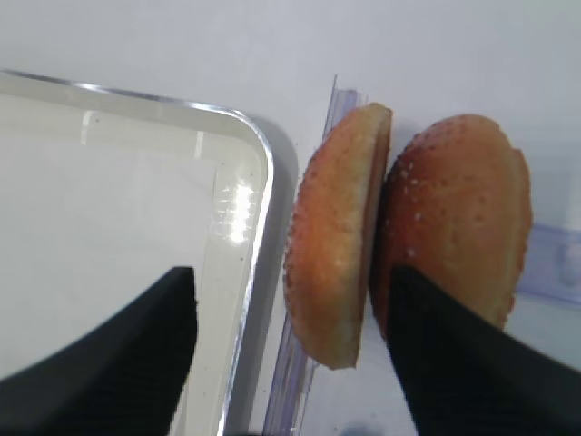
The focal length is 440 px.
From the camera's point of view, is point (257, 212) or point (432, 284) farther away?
point (257, 212)
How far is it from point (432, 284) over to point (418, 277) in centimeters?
roughly 0.5 cm
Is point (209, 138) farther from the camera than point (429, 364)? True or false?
true
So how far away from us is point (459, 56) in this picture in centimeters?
roughly 21.6 cm
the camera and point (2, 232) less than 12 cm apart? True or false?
false
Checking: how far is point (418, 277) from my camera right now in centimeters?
roughly 10.9 cm
